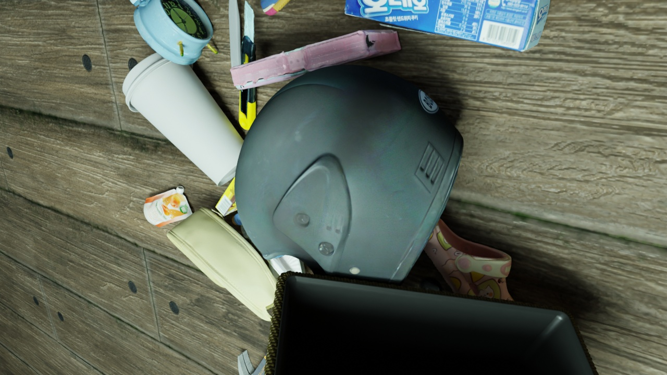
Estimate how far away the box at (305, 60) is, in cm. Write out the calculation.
Edges: (231, 79), (398, 36)
True size across the view ≈ 23.4 cm
Size in pixels = √((398 - 231)² + (79 - 36)²) = 172 px
Focal length ≈ 480 px
Depth = focal length · true size / size in pixels = 480 · 23.4 / 172 = 65.3 cm
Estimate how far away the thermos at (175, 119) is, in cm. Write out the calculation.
Edges: (127, 73), (236, 168)
True size across the view ≈ 24.4 cm
Size in pixels = √((236 - 127)² + (168 - 73)²) = 145 px
Depth = focal length · true size / size in pixels = 480 · 24.4 / 145 = 80.8 cm
